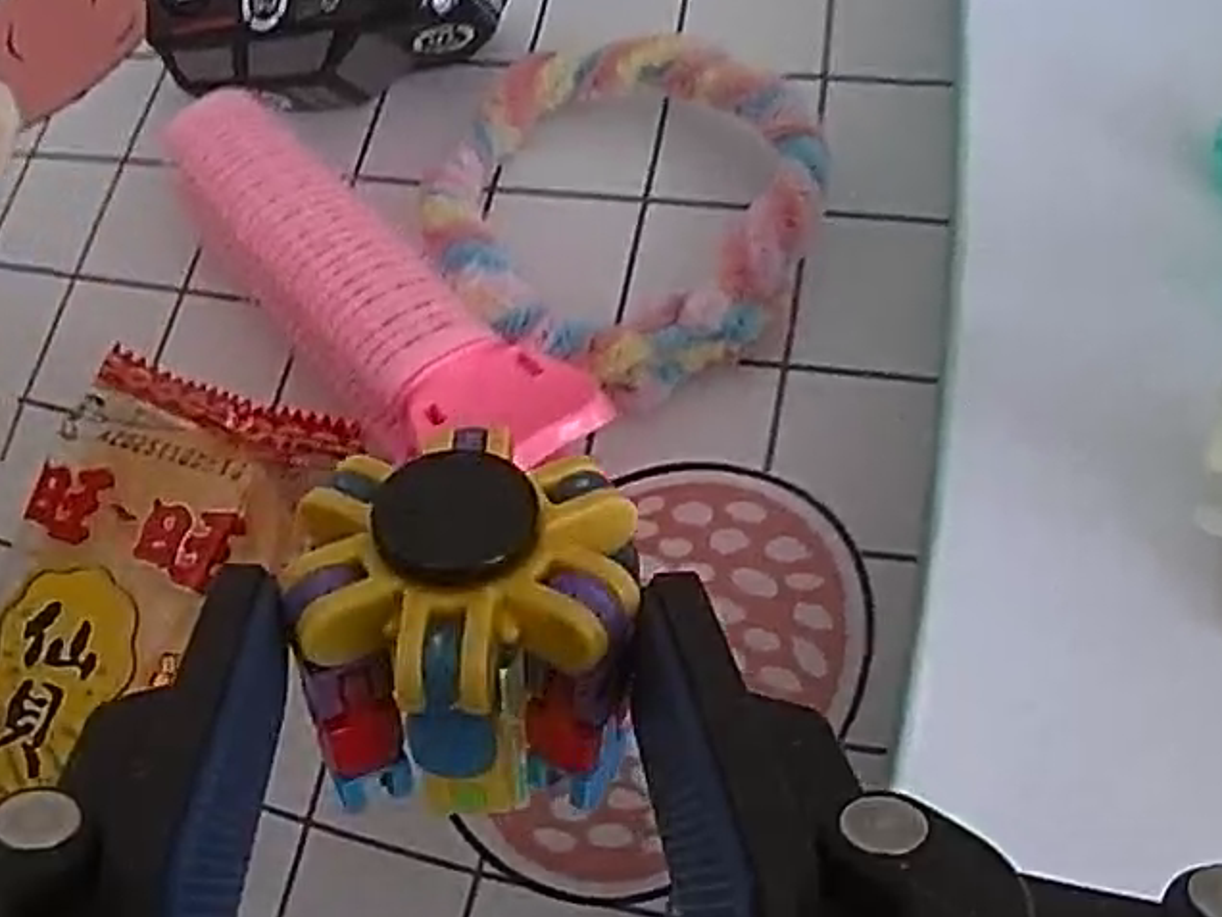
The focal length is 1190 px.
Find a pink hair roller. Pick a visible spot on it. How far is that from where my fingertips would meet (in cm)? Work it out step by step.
Where the fingertips would meet: at (454, 616), depth ≈ 12.9 cm
Pink hair roller: at (417, 370), depth ≈ 17.5 cm
Forward = object depth − fingertip depth = 17.5 − 12.9 = 4.6 cm
Right of the fingertips ≈ -0.5 cm
Down from the fingertips ≈ -2.5 cm
Total distance = √(forward² + right² + down²) = √(4.6² + (-0.5)² + (-2.5)²) = 5.3 cm
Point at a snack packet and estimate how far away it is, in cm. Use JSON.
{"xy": [171, 481], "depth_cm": 18.3}
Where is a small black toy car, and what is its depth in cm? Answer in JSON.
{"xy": [310, 31], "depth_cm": 21.9}
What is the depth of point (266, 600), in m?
0.113
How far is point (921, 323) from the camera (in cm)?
18.2
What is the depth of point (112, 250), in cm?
24.5
